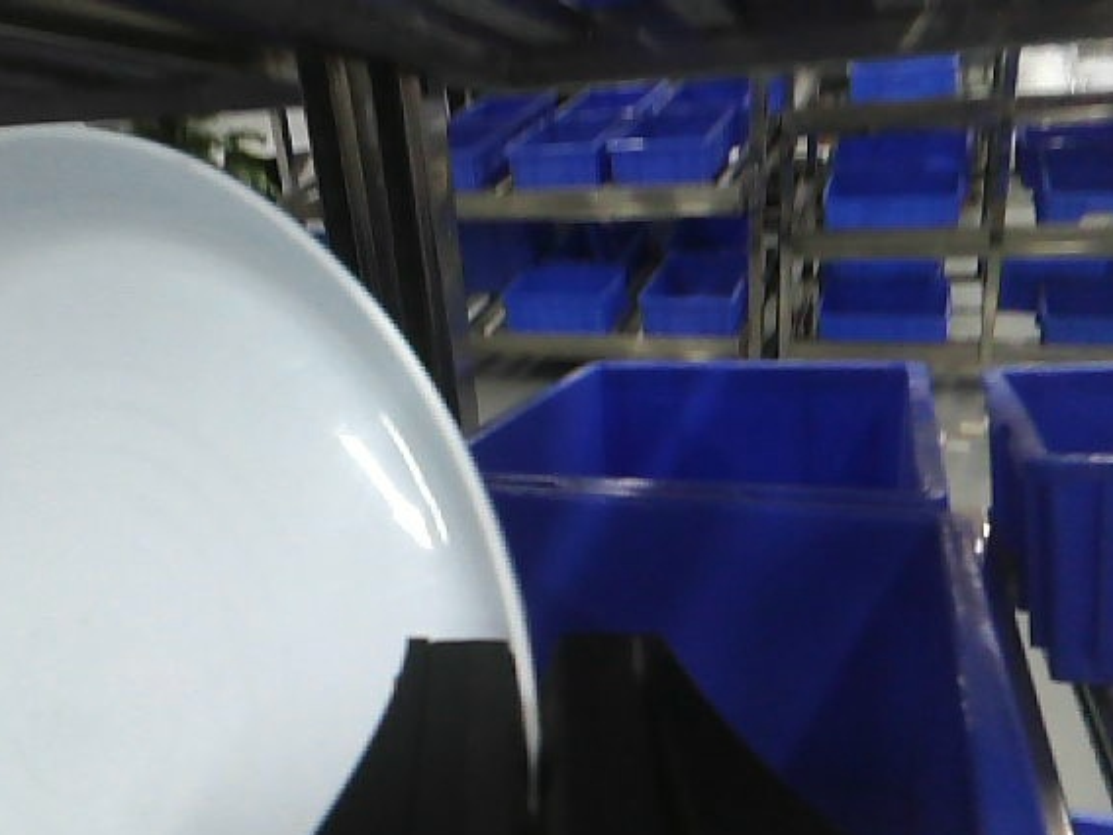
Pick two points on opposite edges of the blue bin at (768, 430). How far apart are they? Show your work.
True size: about 34.5 cm
Opposite edges: (493, 424), (937, 435)
Size in the image = sqrt((937 - 493)^2 + (435 - 424)^2) = 444 px
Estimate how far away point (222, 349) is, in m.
0.17
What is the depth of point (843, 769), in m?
0.57
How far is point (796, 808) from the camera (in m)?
0.08
